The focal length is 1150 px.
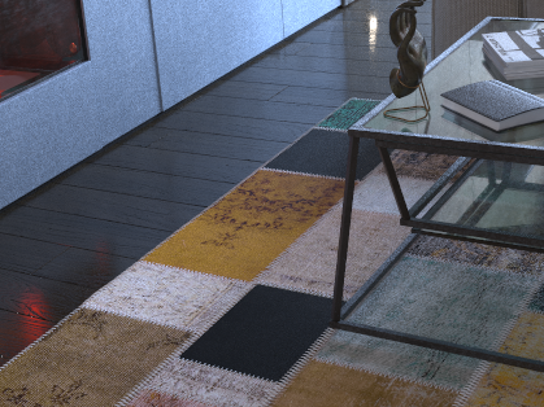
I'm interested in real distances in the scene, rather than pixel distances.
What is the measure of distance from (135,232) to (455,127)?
0.95m

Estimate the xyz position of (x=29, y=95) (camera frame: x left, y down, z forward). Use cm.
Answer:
(62, -28, 289)

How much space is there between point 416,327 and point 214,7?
1.72 m

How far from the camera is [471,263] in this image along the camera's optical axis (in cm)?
243

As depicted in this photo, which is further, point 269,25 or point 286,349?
point 269,25

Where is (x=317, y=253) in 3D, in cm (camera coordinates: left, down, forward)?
(-10, 11, 252)

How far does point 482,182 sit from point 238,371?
2.08 feet

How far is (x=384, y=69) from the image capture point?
12.2ft

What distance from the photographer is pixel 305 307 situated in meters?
2.31

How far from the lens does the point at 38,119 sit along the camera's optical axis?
294cm

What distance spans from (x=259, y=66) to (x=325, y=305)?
168 cm

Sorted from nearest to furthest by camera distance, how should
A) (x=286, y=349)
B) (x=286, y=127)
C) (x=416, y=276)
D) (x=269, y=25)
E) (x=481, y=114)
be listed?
(x=481, y=114)
(x=286, y=349)
(x=416, y=276)
(x=286, y=127)
(x=269, y=25)

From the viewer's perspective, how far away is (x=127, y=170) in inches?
121

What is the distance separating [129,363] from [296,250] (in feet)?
1.76

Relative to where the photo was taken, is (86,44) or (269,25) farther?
(269,25)

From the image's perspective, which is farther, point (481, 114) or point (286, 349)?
point (286, 349)

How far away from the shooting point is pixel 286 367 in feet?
6.94

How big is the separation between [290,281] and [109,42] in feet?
3.57

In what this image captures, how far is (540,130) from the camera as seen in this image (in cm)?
200

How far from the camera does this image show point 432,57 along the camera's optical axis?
3.41m

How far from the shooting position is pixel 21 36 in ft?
9.39

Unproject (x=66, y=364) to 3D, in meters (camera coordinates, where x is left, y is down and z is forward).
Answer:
(0.39, 0.30, 2.17)

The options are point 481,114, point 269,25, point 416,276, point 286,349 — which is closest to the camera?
point 481,114
